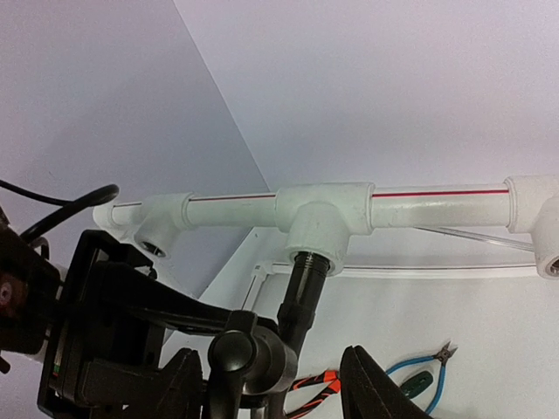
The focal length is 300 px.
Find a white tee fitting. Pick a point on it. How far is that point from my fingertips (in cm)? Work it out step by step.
Where the fingertips would meet: pixel (271, 363), depth ~ 9.3 cm
White tee fitting: pixel (320, 216), depth ~ 17.4 cm
Ahead = object depth - fingertip depth = 17.4 - 9.3 = 8.1 cm
Right of the fingertips ~ 2.8 cm
Down from the fingertips ~ -4.9 cm
Distance = sqrt(ahead**2 + right**2 + down**2) = sqrt(8.1**2 + 2.8**2 + (-4.9)**2) = 9.9 cm
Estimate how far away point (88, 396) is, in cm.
9.8
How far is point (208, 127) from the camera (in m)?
0.66
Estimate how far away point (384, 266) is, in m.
0.57
